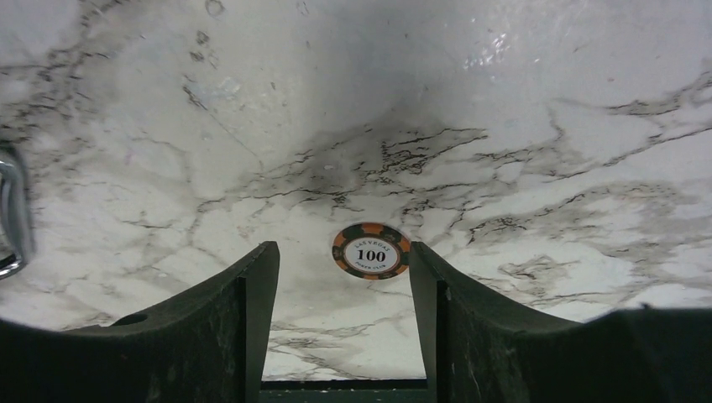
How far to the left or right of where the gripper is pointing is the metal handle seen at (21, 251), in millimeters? 188 mm left
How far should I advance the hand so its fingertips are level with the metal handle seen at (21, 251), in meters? about 0.031 m
